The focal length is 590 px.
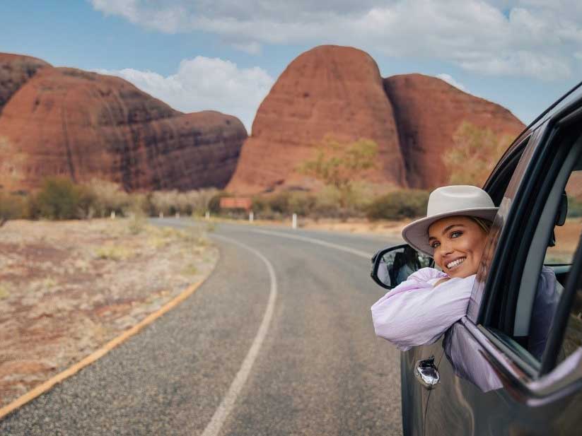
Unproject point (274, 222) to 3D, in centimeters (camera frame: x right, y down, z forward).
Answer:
(-164, 41, 5595)

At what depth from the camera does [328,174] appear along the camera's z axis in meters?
55.7

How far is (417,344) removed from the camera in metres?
2.06

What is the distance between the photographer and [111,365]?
6.37 m

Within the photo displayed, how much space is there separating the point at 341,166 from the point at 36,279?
42.8 metres

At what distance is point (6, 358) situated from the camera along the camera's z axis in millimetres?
6936

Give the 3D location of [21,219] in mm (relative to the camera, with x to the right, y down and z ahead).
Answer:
(-26857, 145, 57197)

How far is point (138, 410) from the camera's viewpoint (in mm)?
4915

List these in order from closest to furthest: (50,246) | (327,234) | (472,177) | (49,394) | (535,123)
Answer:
(535,123) → (49,394) → (50,246) → (327,234) → (472,177)

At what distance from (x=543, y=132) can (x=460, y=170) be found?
47355 mm

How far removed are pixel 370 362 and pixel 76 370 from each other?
314 centimetres

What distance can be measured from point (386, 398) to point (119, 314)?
6215mm

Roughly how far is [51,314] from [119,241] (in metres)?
18.1

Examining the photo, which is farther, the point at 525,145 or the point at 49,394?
the point at 49,394

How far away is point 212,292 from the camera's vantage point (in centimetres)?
1193

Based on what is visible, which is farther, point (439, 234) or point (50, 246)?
point (50, 246)

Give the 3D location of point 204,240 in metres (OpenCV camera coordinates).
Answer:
(-3.81, 1.00, 25.79)

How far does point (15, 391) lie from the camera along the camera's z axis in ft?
18.3

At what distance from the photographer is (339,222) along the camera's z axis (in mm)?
46967

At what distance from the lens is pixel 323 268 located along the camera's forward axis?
15.4 metres

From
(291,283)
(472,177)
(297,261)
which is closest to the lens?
(291,283)

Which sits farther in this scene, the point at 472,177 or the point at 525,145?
the point at 472,177

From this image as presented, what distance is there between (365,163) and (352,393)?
4982 centimetres
